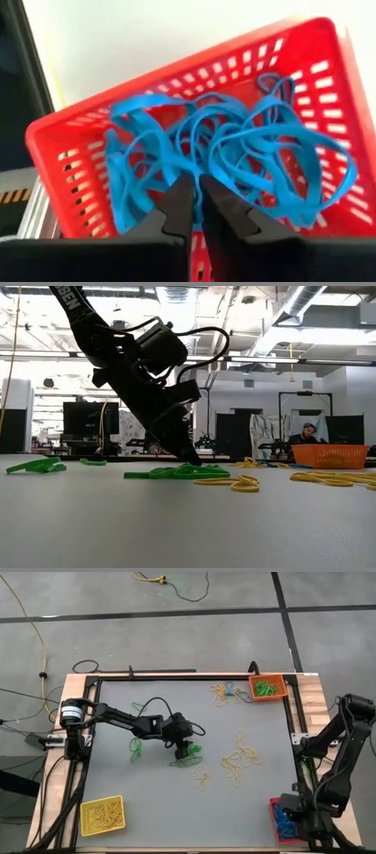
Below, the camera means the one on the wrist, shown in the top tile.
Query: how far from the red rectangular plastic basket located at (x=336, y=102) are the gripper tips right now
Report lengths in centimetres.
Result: 6.9
